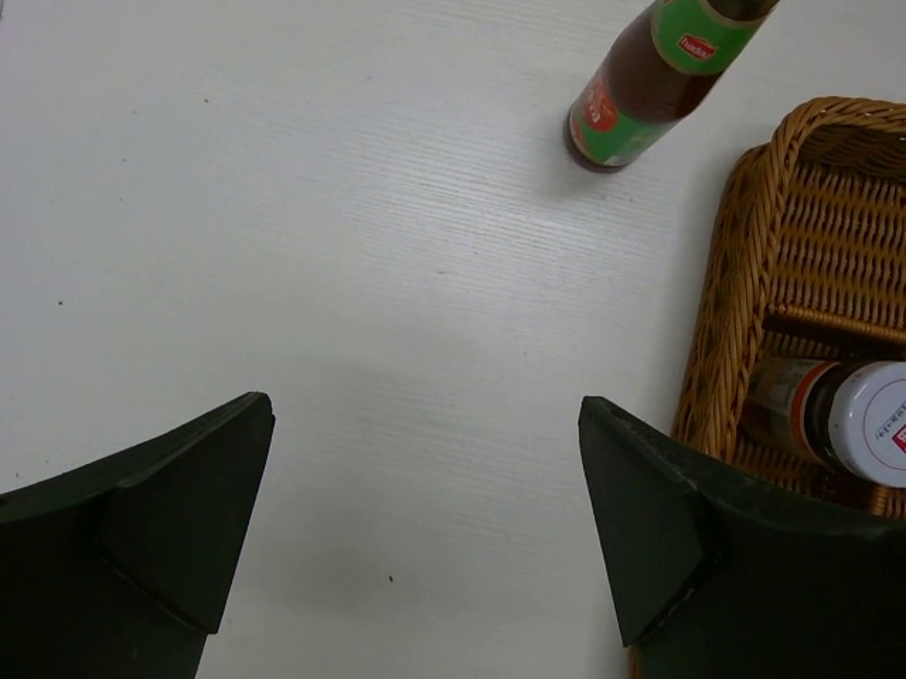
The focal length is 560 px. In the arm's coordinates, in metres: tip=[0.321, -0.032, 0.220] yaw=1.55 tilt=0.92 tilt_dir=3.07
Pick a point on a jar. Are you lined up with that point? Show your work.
Jar: pixel (831, 413)
Going straight down, the gripper lands at: (414, 380)
Error right in the picture ~ 0.206 m
Error up in the picture ~ -0.014 m
Picture right, in the arm's axes = (cos(yaw), sin(yaw)) = (cos(1.55), sin(1.55)) = (0.021, 1.000)
Picture up, in the arm's axes = (-sin(yaw), cos(yaw)) = (-1.000, 0.021)
Move = error right * picture right + error up * picture up = 0.206 * (0.021, 1.000) + (-0.014) * (-1.000, 0.021) = (0.018, 0.206) m
New position = tip + move = (0.321, -0.032) + (0.018, 0.206) = (0.339, 0.174) m
Distance to move = sqrt(0.018**2 + 0.206**2) = 0.207 m
Lined up (within 0.02 m)? 0.207 >= 0.02, so no
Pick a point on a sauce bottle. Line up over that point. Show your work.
Sauce bottle: pixel (666, 62)
Going straight down, the gripper lands at: (414, 380)
Error right in the picture ~ 0.105 m
Error up in the picture ~ 0.140 m
Picture right, in the arm's axes = (cos(yaw), sin(yaw)) = (cos(1.55), sin(1.55)) = (0.021, 1.000)
Picture up, in the arm's axes = (-sin(yaw), cos(yaw)) = (-1.000, 0.021)
Move = error right * picture right + error up * picture up = 0.105 * (0.021, 1.000) + 0.140 * (-1.000, 0.021) = (-0.138, 0.108) m
New position = tip + move = (0.321, -0.032) + (-0.138, 0.108) = (0.183, 0.076) m
Distance to move = sqrt((-0.138)**2 + 0.108**2) = 0.175 m
Lined up already (within 0.02 m)? 0.175 >= 0.02, so no
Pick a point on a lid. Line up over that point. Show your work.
Lid: pixel (867, 427)
Going straight down, the gripper lands at: (414, 380)
Error right in the picture ~ 0.216 m
Error up in the picture ~ -0.020 m
Picture right, in the arm's axes = (cos(yaw), sin(yaw)) = (cos(1.55), sin(1.55)) = (0.021, 1.000)
Picture up, in the arm's axes = (-sin(yaw), cos(yaw)) = (-1.000, 0.021)
Move = error right * picture right + error up * picture up = 0.216 * (0.021, 1.000) + (-0.020) * (-1.000, 0.021) = (0.025, 0.216) m
New position = tip + move = (0.321, -0.032) + (0.025, 0.216) = (0.346, 0.184) m
Distance to move = sqrt(0.025**2 + 0.216**2) = 0.217 m
Lined up already (within 0.02 m)? 0.217 >= 0.02, so no
